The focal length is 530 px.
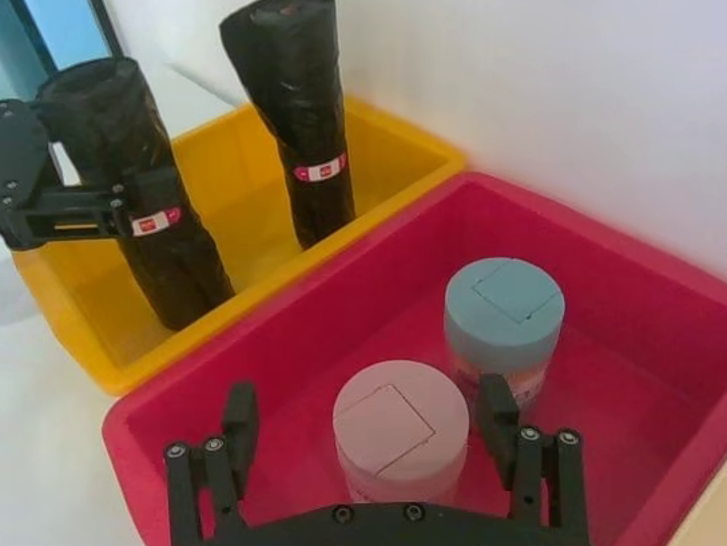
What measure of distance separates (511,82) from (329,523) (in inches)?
9.96

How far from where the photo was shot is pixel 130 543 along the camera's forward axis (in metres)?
0.25

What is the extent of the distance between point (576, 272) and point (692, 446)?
116 mm

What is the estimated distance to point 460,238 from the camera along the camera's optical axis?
33.3 centimetres

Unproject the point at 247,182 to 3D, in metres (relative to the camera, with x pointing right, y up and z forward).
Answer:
(-0.094, 0.073, 0.426)

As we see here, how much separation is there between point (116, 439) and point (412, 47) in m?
0.27

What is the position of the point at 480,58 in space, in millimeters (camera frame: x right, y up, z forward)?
(65, 120, 295)

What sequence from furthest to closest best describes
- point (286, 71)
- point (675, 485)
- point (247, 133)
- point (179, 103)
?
1. point (179, 103)
2. point (247, 133)
3. point (286, 71)
4. point (675, 485)

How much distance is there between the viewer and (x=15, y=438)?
0.953 feet

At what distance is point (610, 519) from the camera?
0.23 m

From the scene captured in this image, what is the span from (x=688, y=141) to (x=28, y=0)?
57.05 inches

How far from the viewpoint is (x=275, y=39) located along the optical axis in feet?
0.84

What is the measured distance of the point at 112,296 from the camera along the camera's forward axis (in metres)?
0.35

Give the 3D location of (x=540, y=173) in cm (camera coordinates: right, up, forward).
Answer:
(10.1, 5.7, 30.4)

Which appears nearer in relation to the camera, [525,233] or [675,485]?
[675,485]

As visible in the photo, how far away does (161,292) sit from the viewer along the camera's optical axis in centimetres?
29.9

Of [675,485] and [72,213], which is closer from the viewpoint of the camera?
[675,485]

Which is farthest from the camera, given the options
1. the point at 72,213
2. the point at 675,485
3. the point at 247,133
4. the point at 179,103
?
the point at 179,103

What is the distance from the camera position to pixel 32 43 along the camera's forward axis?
151.3 centimetres

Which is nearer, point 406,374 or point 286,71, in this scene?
point 406,374

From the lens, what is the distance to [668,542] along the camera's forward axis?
0.16 m

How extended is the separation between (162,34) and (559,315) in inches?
23.03

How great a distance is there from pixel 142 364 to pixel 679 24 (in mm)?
267
